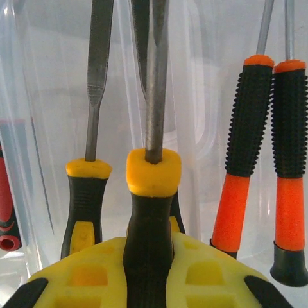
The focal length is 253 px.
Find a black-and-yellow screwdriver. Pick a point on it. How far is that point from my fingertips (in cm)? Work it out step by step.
Where the fingertips would meet: at (145, 249), depth ~ 9.3 cm
Black-and-yellow screwdriver: at (153, 192), depth ~ 7.1 cm
Ahead = object depth - fingertip depth = 7.1 - 9.3 = -2.2 cm
Right of the fingertips ~ 0.2 cm
Down from the fingertips ~ -2.4 cm
Distance = sqrt(ahead**2 + right**2 + down**2) = sqrt((-2.2)**2 + 0.2**2 + (-2.4)**2) = 3.3 cm
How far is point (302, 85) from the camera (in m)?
0.097
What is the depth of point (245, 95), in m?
0.097
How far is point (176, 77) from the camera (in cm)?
20.7
